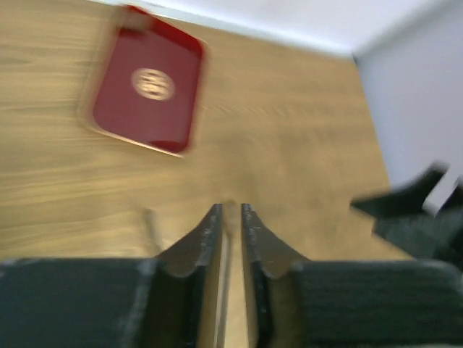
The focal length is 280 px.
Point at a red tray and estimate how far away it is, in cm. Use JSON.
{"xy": [142, 103], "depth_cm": 45.4}
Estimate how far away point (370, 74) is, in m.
0.873
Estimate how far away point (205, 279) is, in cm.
6.4
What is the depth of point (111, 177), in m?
0.405
